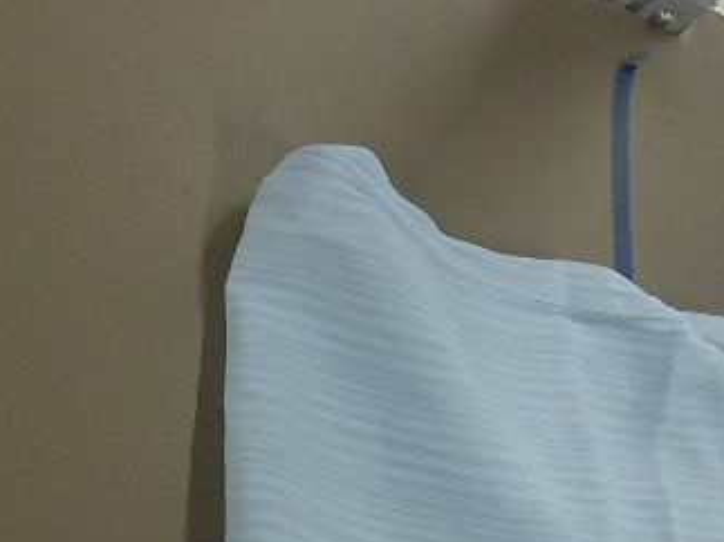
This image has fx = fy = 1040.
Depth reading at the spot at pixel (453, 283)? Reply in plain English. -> I'd say 15.5 inches.
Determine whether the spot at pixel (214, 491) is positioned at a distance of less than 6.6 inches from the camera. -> No.
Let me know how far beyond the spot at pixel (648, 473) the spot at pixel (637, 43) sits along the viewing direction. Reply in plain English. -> Depth difference is 3.7 inches.
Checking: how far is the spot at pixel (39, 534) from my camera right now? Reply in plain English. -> Roughly 10.9 inches.
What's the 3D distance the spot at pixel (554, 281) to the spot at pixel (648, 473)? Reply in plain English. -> About 3.2 inches apart.
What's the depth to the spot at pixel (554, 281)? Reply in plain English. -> Depth: 16.5 inches.
